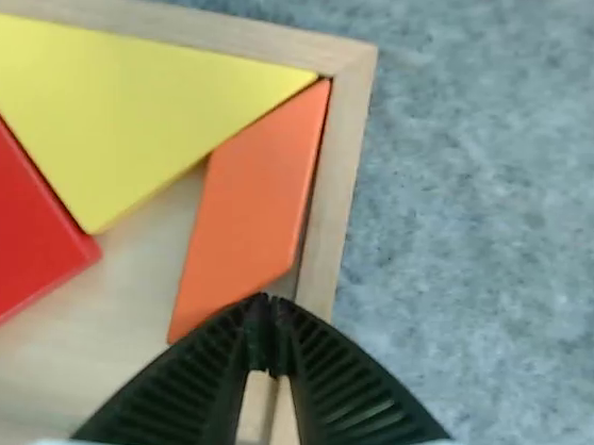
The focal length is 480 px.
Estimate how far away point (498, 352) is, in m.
0.129
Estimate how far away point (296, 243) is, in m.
0.120
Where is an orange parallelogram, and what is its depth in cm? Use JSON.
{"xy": [254, 217], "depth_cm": 11.8}
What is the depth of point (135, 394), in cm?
8.6
